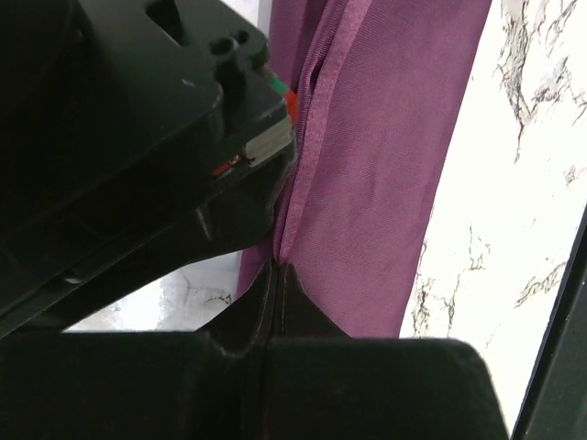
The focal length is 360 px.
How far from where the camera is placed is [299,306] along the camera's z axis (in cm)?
9.4

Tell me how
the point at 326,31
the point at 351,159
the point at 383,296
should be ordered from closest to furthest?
the point at 326,31 < the point at 351,159 < the point at 383,296

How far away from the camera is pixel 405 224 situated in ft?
0.578

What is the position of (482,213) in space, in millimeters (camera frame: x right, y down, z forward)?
(100, -6, 191)

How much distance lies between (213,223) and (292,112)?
50 millimetres

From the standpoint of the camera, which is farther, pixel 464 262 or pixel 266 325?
pixel 464 262

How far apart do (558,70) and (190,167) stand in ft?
0.679

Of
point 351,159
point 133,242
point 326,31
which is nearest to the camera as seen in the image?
point 133,242

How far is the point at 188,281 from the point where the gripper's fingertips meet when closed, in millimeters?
42

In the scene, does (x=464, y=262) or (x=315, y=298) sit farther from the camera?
(x=464, y=262)

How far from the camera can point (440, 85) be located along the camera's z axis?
0.161 m

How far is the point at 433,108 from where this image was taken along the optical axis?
0.163 meters

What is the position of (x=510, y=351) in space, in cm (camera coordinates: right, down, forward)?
(13.8, 8.2, 22.8)

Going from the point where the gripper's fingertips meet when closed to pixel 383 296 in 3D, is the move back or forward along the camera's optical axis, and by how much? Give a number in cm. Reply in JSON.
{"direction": "forward", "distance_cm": 3.5}

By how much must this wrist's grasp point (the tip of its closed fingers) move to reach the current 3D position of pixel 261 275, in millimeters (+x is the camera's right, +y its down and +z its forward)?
(-5, -1, -25)

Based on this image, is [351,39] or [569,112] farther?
[569,112]

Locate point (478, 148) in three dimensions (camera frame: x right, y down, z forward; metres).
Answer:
(0.091, -0.038, 0.179)

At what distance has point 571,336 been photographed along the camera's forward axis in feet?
0.791

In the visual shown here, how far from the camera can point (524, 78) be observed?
175mm

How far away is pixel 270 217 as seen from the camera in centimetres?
12.5

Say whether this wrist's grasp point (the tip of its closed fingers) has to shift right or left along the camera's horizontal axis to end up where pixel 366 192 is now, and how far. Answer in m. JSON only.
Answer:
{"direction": "right", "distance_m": 0.038}

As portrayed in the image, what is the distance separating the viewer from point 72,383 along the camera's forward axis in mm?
31

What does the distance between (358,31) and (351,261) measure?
0.324 feet

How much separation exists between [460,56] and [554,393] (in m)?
0.242

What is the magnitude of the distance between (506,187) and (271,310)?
160 millimetres

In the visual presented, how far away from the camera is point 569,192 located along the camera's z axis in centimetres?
20.4

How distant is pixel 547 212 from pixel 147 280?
214 millimetres
